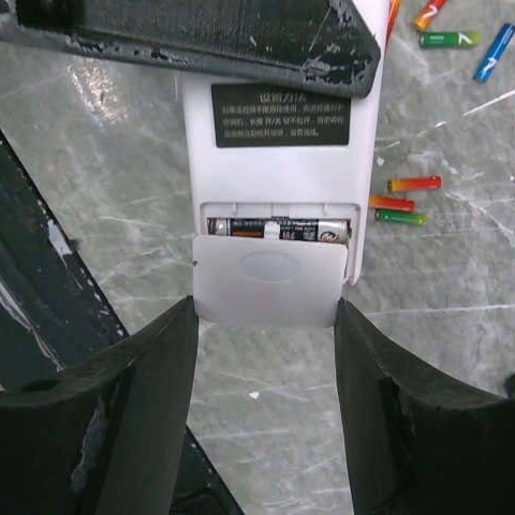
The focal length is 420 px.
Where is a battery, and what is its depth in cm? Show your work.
Position in the image: (327, 231)
Opposite edges: (207, 223), (348, 232)
Size in pixels = √((348 - 207)² + (232 - 223)²) = 141 px
Real size ≈ 4.4 cm
Distance = focal length · real size / size in pixels = 420 · 4.4 / 141 = 13.1 cm
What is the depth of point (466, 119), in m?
0.342
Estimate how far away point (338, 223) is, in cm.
13.0
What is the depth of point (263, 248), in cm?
13.2
